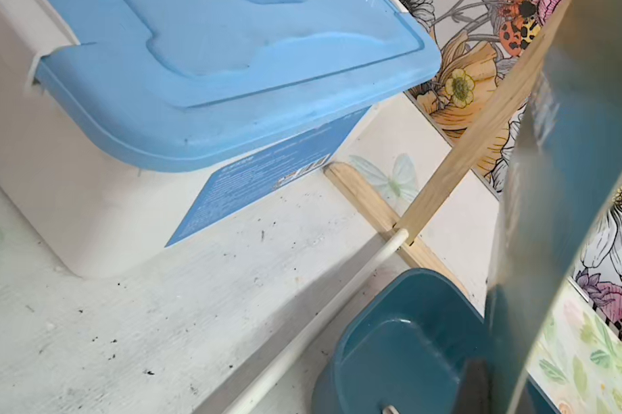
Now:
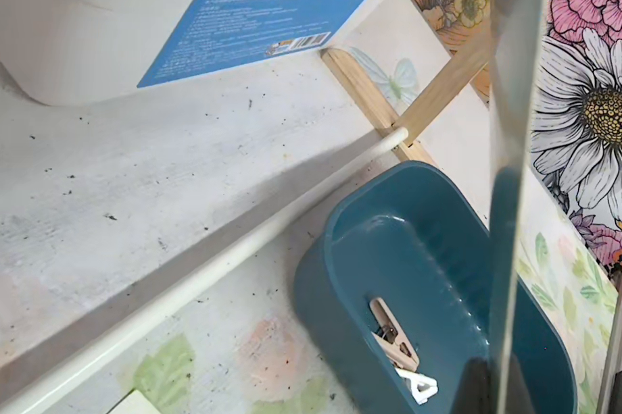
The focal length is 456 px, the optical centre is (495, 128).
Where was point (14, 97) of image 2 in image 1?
[63, 277]
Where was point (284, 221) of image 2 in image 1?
[300, 346]
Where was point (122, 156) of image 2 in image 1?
[155, 312]
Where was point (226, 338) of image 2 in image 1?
out of view
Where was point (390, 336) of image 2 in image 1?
out of view
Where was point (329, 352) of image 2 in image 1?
out of view
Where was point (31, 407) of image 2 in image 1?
out of view
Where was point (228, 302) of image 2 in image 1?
out of view
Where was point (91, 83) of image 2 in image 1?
[127, 256]
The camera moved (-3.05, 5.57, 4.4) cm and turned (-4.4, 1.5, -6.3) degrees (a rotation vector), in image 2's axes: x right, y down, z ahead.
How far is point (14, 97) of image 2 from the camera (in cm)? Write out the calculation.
Match in image 1: (63, 277)
Lens distortion: small, but non-square pixels can throw off triangulation
Depth by eye ≈ 26.6 cm
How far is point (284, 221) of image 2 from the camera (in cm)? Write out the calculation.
Match in image 1: (300, 346)
Lens distortion: small, but non-square pixels can throw off triangulation
Depth by eye ≈ 32.8 cm
